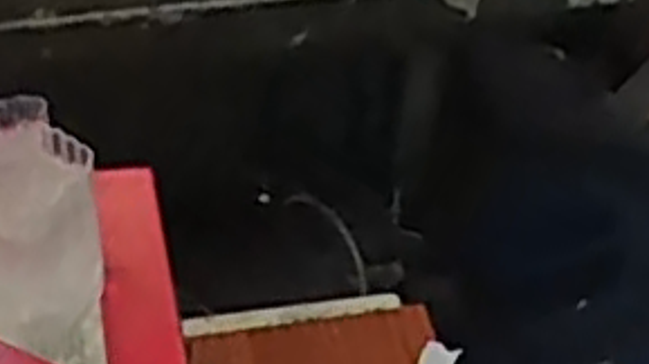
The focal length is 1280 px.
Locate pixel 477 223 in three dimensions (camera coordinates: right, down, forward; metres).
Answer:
(0.165, 0.045, 1.392)

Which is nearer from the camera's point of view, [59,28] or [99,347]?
[99,347]

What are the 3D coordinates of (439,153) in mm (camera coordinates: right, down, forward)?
(120, -29, 1353)

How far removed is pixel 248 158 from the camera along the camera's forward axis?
126.3cm

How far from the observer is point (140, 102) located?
1.190m

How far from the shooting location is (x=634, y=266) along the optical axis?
1313 mm

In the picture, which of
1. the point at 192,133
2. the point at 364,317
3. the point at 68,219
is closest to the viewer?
the point at 68,219

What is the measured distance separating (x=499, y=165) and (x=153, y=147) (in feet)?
1.178

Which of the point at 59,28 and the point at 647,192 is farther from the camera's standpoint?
the point at 647,192

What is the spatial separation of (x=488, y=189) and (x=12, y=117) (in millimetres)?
900

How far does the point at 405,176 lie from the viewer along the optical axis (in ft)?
4.492

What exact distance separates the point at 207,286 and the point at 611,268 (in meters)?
0.419

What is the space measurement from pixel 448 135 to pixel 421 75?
8.6 cm

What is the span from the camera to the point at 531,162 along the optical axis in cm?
130.8

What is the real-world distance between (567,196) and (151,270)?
0.829 metres

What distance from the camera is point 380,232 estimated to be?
4.271 ft

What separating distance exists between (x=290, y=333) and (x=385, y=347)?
0.185ft

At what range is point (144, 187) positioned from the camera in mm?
576

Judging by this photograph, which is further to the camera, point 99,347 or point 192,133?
point 192,133

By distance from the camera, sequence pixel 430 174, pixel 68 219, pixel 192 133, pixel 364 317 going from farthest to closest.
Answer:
pixel 430 174 → pixel 192 133 → pixel 364 317 → pixel 68 219

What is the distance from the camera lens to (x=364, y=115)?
1.332 metres

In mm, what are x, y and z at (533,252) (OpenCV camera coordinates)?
(223, 76, 1378)

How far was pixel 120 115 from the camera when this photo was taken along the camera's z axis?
3.928 ft
